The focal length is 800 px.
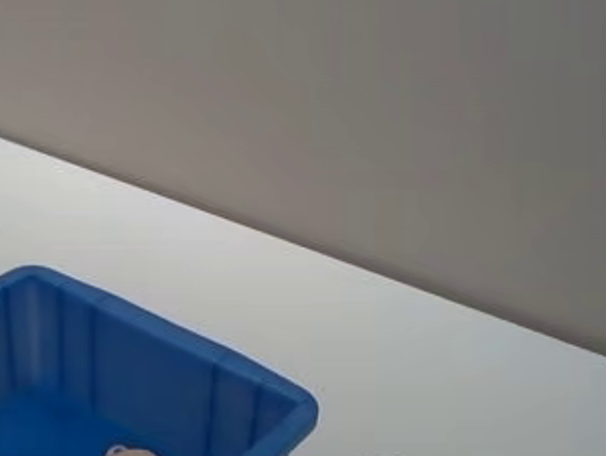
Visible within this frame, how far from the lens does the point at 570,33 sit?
19.06 inches

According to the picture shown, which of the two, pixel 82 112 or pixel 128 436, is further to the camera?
pixel 82 112

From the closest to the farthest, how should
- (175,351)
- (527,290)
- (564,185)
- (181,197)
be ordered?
(175,351), (564,185), (527,290), (181,197)

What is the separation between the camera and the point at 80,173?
2.181ft

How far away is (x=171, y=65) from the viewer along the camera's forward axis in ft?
2.000

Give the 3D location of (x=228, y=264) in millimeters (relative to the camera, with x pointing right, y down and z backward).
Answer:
(-54, 26, -569)

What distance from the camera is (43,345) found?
407 millimetres

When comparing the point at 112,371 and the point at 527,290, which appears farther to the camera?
the point at 527,290

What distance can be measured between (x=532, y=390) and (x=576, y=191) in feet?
0.402

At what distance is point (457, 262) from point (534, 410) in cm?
12.5

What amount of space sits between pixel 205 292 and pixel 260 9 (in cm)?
19.8

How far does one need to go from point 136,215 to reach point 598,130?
0.323 metres

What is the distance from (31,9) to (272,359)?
14.67 inches

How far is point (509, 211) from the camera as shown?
535mm

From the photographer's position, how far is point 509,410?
0.469m

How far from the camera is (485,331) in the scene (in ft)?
1.758

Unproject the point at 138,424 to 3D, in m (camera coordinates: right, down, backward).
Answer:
(-0.083, 0.099, -0.391)

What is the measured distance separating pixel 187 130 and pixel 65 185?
4.43 inches

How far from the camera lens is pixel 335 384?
1.535ft

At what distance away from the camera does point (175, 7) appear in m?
0.589

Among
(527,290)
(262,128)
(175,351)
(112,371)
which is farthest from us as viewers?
(262,128)

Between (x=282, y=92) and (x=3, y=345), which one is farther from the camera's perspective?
(x=282, y=92)

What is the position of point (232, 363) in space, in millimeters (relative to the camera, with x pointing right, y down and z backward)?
(-32, 61, -354)
